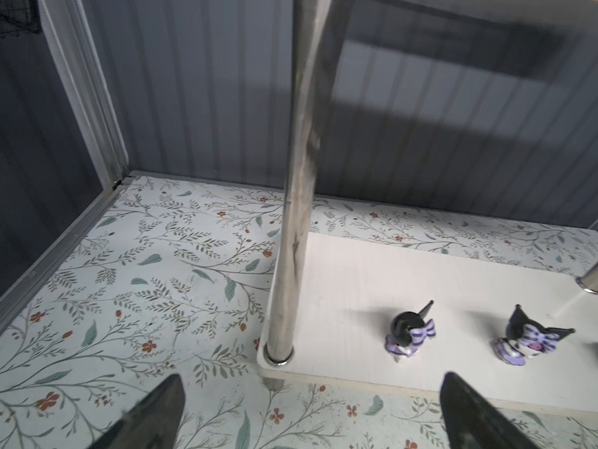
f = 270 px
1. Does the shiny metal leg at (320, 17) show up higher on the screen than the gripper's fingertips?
yes
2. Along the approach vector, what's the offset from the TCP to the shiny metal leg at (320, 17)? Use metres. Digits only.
0.056
